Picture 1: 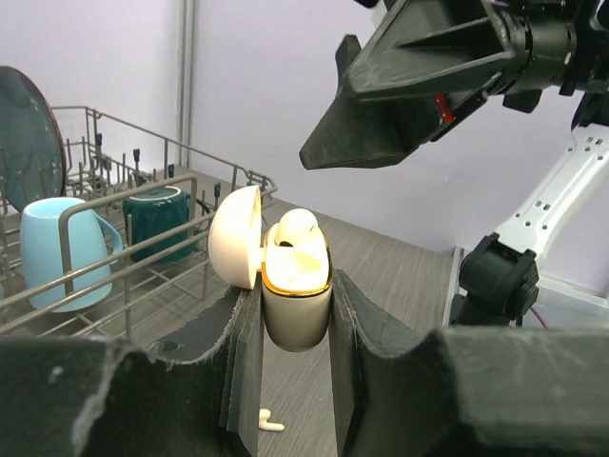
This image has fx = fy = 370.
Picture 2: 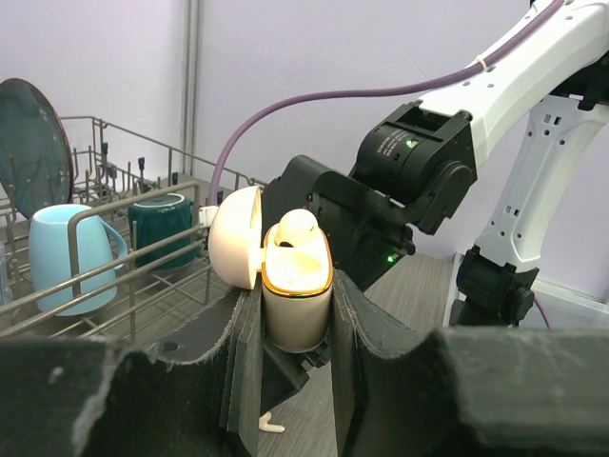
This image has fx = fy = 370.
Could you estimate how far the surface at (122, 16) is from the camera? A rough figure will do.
Around 73cm.
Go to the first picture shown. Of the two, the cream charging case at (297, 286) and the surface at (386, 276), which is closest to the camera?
The cream charging case at (297, 286).
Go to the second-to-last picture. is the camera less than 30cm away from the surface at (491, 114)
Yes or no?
No.
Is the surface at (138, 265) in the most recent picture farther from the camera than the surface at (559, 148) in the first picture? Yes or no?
No.
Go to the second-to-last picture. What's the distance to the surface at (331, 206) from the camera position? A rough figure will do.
Around 86cm.
